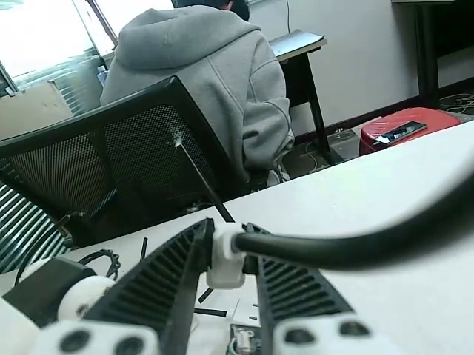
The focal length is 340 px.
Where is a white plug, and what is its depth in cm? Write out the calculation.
Position in the image: (223, 259)
Edge pixels: (212, 254), (245, 256)
Span in pixels = sqrt((245 - 212)**2 + (256 - 254)**2) = 33 px
Physical span ~ 1.2 cm
Distance = focal length * physical span / span in pixels = 340 * 1.2 / 33 = 12.4 cm
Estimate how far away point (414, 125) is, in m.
0.924
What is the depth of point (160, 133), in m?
0.520
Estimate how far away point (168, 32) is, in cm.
58.4
